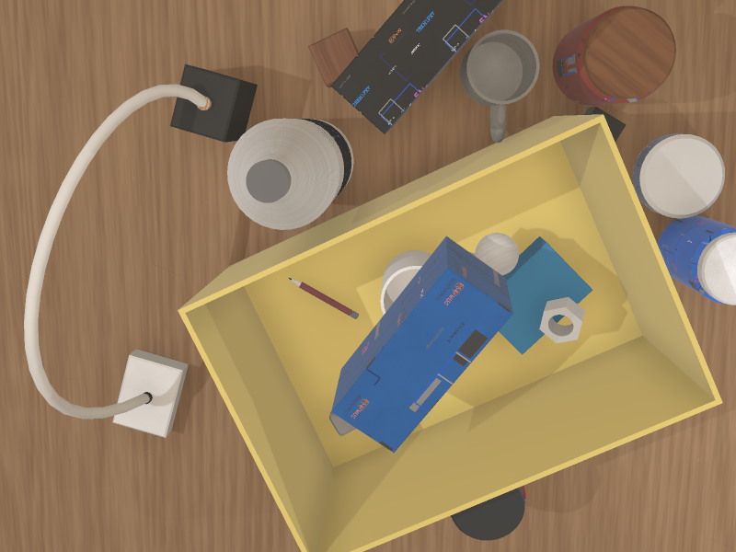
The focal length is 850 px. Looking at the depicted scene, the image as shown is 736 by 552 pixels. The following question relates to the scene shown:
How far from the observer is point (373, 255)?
0.915 m

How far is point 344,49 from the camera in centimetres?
83.9

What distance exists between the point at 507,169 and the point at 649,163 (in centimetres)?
14.2

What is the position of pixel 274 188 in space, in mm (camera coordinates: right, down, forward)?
(-66, -62, 598)

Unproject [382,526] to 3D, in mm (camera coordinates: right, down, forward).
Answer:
(13, 225, 762)

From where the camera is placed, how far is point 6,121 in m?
0.908

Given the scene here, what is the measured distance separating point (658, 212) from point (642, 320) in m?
0.113

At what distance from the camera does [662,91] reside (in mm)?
876

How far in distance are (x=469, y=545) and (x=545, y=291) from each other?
31.9 centimetres

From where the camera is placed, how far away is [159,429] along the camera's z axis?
93.3cm

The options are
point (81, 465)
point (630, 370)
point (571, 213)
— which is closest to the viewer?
point (630, 370)

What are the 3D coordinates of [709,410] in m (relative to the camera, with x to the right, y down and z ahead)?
(0.376, 0.148, 0.935)

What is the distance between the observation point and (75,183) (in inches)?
27.55

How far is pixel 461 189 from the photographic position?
89.9 cm

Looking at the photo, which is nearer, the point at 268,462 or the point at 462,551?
the point at 268,462

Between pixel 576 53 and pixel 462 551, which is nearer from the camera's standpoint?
pixel 576 53

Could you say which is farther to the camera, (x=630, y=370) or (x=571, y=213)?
(x=571, y=213)

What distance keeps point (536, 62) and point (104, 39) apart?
0.446m

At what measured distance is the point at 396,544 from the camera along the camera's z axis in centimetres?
97.8

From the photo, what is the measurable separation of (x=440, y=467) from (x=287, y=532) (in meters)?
0.249

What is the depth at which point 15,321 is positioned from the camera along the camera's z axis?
947mm

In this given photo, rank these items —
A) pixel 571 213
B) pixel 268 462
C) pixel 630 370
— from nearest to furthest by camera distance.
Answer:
pixel 268 462
pixel 630 370
pixel 571 213

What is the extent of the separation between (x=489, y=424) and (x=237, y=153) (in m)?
0.399
